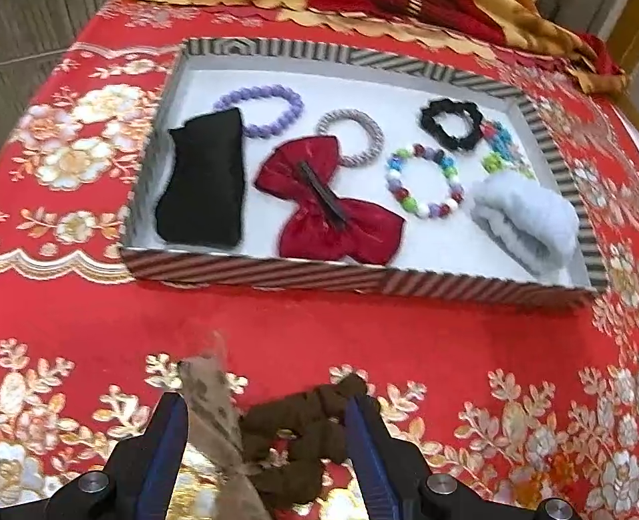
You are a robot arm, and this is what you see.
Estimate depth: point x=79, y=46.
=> Point x=79, y=46 sits about 34.7 centimeters away.
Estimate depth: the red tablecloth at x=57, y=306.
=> The red tablecloth at x=57, y=306 sits about 21.8 centimeters away.
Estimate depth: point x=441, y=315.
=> Point x=441, y=315 sits about 25.6 centimeters away.
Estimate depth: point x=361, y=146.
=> Point x=361, y=146 sits about 31.9 centimeters away.
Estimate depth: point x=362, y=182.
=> Point x=362, y=182 sits about 29.9 centimeters away.
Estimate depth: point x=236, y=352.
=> Point x=236, y=352 sits about 22.3 centimeters away.
